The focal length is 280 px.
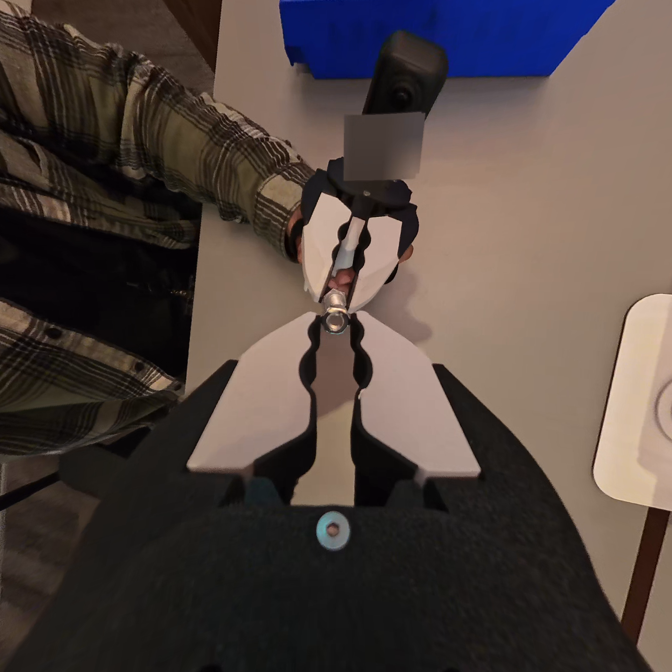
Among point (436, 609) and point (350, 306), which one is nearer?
point (436, 609)

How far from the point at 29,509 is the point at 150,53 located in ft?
7.39

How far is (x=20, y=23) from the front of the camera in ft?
0.84

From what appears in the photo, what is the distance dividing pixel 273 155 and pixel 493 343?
1.051 feet

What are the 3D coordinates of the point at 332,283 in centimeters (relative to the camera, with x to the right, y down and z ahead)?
(-0.4, -5.3, 28.4)

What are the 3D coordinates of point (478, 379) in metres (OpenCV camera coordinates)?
(0.169, 0.051, 0.334)

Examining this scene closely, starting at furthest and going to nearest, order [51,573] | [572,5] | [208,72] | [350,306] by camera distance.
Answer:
[51,573] → [208,72] → [572,5] → [350,306]

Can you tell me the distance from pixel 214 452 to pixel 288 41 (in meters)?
0.40

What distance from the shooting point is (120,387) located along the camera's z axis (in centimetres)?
36.3

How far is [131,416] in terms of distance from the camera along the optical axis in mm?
435

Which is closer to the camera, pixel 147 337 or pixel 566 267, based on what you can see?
pixel 566 267

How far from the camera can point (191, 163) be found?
12.28 inches

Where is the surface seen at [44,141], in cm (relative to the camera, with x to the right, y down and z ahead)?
(-30.3, -20.2, 29.3)

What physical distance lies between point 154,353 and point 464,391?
462mm

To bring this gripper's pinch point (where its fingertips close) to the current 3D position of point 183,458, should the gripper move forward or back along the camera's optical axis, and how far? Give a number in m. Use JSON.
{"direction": "back", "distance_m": 0.079}

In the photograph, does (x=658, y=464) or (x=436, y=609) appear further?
(x=658, y=464)

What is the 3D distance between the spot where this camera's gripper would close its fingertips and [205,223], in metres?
0.33

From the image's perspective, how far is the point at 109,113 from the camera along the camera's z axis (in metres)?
0.29

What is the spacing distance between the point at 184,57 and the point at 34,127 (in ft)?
4.39

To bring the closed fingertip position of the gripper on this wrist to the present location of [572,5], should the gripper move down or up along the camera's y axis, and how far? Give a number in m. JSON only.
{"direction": "up", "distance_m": 0.257}

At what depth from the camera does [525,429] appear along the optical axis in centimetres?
32.8

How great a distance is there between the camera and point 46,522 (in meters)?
1.44

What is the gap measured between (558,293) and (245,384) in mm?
364

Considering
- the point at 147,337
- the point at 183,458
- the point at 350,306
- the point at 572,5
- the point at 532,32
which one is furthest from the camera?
the point at 147,337

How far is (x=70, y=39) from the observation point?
0.908 feet

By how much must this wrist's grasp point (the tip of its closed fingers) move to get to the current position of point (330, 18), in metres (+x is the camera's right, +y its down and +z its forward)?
(-0.005, -0.285, 0.118)

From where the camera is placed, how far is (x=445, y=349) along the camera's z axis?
1.112 feet
